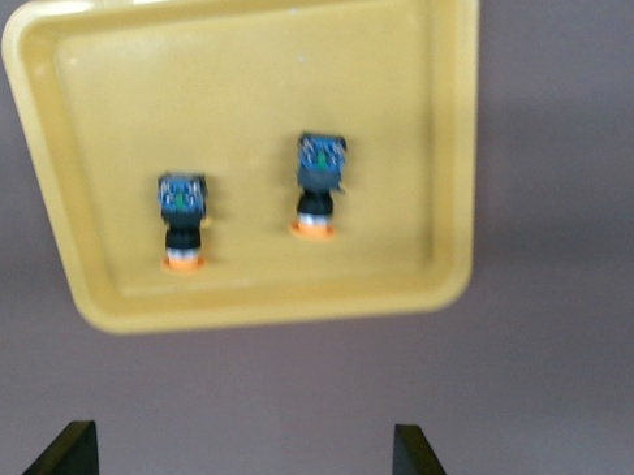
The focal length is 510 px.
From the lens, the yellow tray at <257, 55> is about 38 cm away.
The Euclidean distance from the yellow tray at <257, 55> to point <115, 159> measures 14 cm.
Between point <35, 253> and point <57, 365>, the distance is 12 cm.
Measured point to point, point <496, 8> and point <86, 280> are 38 cm apart.
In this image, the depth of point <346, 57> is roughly 38 cm.
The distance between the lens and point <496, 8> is 37 cm.
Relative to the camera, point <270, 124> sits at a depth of 40 cm.
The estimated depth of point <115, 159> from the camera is 40 cm.
